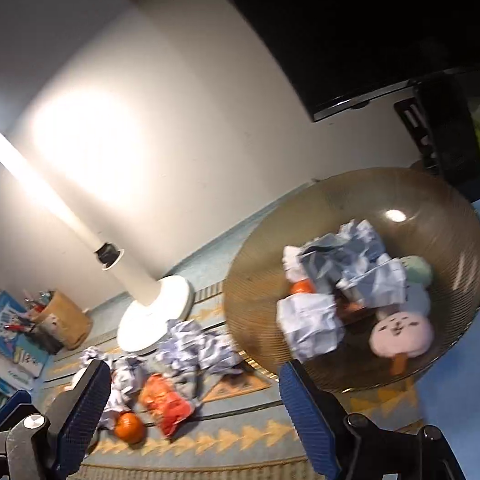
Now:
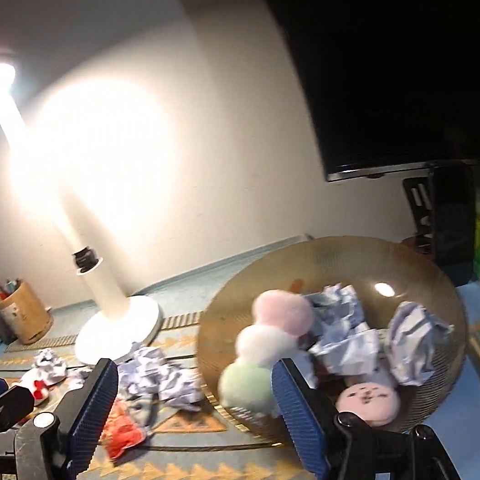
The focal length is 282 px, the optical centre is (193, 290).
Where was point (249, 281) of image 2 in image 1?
[265, 238]
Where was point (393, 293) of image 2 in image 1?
[407, 218]
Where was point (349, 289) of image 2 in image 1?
[365, 223]
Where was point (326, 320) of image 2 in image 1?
[343, 260]
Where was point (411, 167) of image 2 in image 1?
[394, 89]
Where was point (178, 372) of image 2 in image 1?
[215, 338]
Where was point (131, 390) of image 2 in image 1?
[174, 366]
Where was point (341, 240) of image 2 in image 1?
[345, 177]
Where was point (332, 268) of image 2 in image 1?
[344, 206]
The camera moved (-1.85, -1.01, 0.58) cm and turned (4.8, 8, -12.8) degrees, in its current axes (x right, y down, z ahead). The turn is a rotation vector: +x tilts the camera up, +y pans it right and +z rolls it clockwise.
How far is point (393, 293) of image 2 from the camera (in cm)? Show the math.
Match in image 1: (407, 218)
Lens distortion: too large to triangulate
Estimated depth ≈ 26.8 cm
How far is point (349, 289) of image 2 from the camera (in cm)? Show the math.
Match in image 1: (365, 223)
Lens distortion: too large to triangulate
Estimated depth ≈ 28.7 cm
